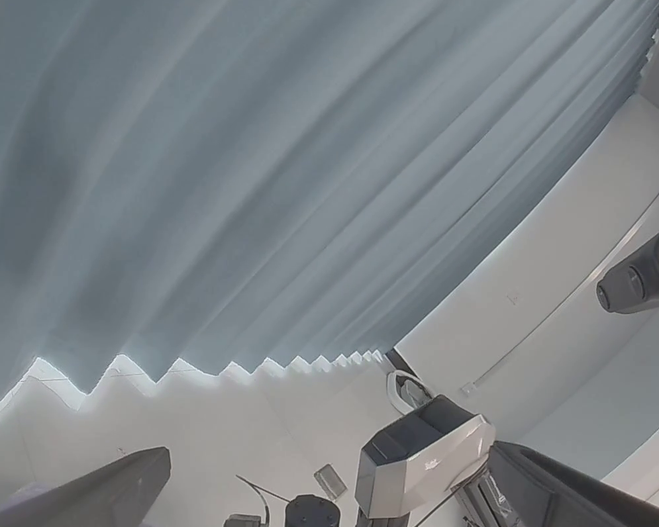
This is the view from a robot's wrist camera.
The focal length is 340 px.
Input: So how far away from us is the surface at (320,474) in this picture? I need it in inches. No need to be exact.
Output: 41 inches
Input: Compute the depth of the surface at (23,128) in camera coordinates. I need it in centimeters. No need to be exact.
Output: 34 centimeters
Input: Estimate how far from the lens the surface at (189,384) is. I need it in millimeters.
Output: 972 millimeters
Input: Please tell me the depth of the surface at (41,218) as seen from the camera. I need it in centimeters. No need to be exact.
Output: 37 centimeters
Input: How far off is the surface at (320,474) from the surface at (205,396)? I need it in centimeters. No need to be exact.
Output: 47 centimeters
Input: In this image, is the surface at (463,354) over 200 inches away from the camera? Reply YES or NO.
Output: NO
